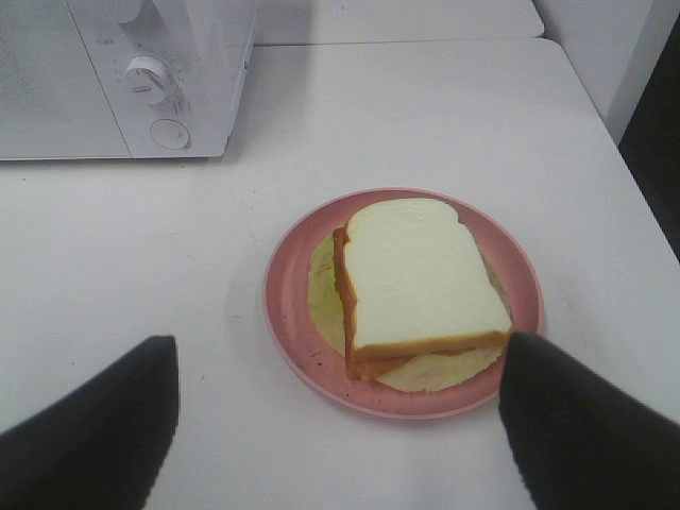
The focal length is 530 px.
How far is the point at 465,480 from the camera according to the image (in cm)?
33.6

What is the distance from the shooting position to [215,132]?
508 millimetres

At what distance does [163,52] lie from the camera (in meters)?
0.445

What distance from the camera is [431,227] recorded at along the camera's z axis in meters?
0.410

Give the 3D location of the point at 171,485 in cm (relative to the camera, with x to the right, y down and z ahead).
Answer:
(-10.7, 16.0, 34.2)

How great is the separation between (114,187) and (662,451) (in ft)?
1.752

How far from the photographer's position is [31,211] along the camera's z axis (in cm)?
51.1

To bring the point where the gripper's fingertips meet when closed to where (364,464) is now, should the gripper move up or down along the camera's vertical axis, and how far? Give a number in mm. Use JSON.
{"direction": "down", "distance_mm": 117}

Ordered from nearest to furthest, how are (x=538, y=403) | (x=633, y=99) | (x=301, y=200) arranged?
(x=538, y=403), (x=301, y=200), (x=633, y=99)

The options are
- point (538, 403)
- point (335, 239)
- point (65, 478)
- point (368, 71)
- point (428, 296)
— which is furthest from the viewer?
point (368, 71)

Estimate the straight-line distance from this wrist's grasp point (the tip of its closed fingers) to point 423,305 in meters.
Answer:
0.251

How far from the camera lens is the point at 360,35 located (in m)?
0.713

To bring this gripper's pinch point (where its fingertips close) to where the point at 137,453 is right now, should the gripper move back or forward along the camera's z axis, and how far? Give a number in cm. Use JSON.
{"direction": "back", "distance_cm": 2.5}

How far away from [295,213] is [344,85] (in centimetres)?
21.5

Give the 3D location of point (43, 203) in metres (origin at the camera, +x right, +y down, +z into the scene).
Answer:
(-0.287, -0.030, 0.518)

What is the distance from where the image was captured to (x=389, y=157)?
21.47 inches

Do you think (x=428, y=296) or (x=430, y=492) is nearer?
(x=430, y=492)

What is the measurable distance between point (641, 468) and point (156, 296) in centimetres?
41.5

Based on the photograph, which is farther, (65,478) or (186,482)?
(186,482)

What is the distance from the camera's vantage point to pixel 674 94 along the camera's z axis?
1671 mm

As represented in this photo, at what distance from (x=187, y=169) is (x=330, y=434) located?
31.0cm

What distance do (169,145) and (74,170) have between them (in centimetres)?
11.2

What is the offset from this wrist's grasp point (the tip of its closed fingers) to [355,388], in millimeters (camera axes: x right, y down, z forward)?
(11, 77, 252)

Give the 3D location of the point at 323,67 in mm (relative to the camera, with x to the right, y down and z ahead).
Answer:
(-20, -208, 663)

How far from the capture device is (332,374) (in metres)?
0.381

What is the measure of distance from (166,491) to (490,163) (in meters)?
0.403
